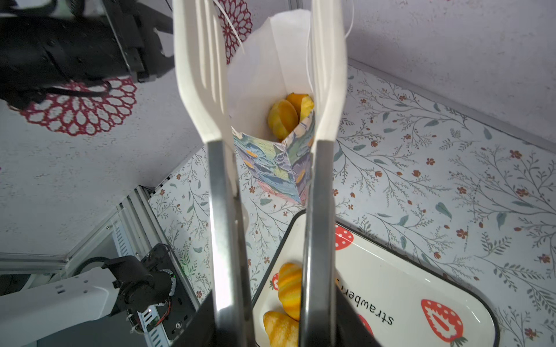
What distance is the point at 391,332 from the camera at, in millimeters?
329 mm
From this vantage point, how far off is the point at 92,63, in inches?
7.7 in
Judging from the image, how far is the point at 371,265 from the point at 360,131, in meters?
0.292 m
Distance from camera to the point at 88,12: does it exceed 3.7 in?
Yes
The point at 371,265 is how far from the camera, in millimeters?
375 mm
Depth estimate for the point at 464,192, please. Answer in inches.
15.1 in
